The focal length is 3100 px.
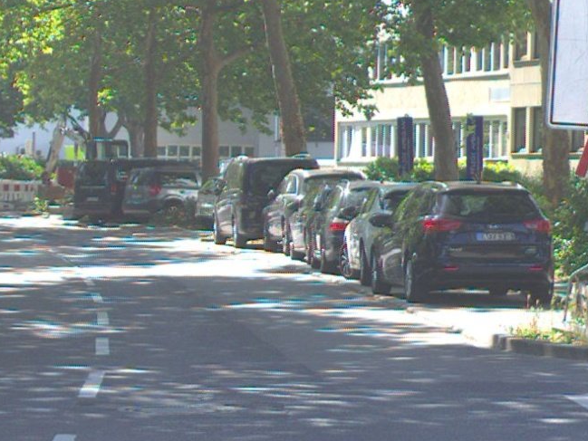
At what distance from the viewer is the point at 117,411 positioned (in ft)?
65.3

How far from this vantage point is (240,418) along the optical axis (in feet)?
63.5

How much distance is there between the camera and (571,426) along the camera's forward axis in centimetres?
1891

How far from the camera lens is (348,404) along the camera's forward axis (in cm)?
2087

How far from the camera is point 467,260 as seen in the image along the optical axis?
3708cm

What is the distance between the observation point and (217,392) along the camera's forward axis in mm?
22152
